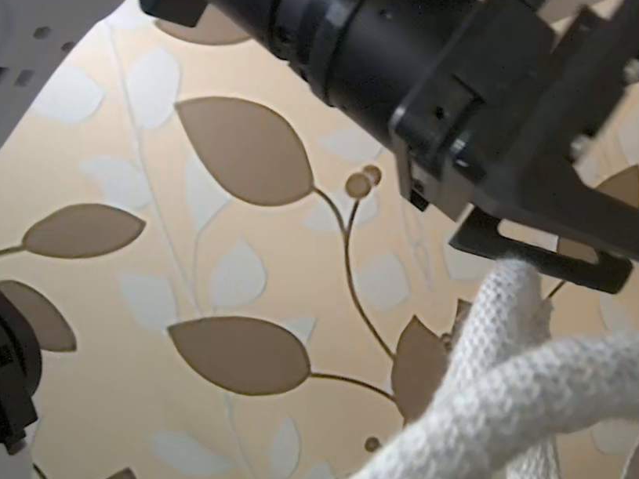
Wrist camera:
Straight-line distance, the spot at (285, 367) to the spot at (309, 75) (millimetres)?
Approx. 481 mm
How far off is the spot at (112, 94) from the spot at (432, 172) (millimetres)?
Approx. 536 mm
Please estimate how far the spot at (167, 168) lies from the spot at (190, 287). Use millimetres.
Approx. 120 mm
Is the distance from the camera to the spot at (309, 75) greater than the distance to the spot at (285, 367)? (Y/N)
N
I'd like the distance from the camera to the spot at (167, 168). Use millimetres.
Approx. 605 mm
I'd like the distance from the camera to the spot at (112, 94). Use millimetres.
Approx. 603 mm
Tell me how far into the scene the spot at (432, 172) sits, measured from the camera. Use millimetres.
Approx. 133 mm
